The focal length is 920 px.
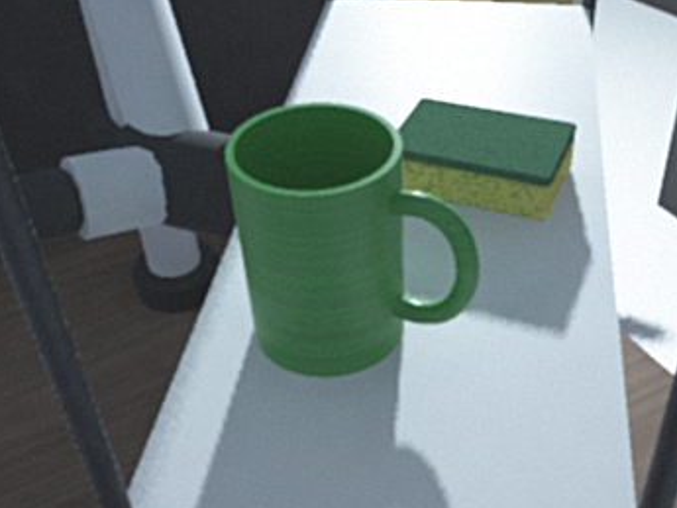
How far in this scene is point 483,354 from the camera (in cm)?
40.7

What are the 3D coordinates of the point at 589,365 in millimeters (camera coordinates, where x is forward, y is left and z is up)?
(397, -111, -49)

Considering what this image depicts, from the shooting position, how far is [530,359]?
1.318 ft

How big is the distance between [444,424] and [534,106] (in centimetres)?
27.2

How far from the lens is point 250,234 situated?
0.369 m

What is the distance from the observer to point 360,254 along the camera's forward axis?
364 mm

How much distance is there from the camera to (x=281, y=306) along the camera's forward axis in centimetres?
38.2

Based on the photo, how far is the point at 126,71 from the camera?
1.972ft

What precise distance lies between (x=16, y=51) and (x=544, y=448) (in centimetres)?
79.0

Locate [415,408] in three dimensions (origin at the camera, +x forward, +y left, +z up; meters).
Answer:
(0.383, -0.032, -0.065)

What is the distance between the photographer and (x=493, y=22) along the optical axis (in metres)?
0.677

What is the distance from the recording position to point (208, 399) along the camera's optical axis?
0.395m
